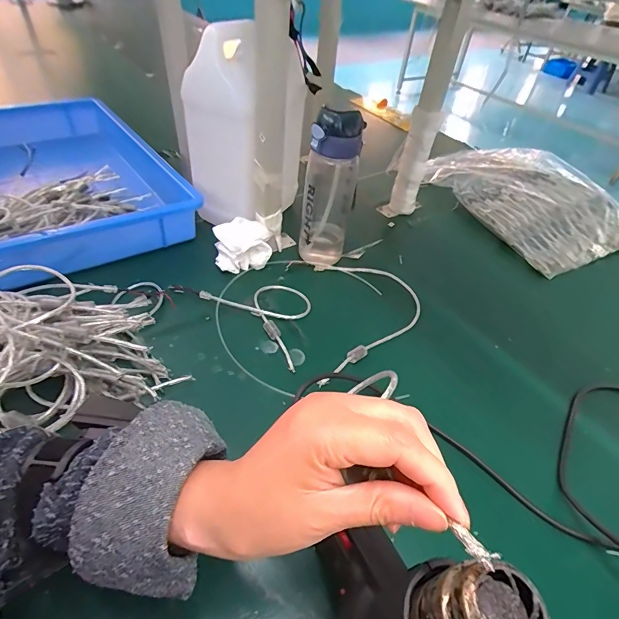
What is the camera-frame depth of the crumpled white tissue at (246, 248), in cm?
60.0
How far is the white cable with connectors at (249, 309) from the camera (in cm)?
54.4
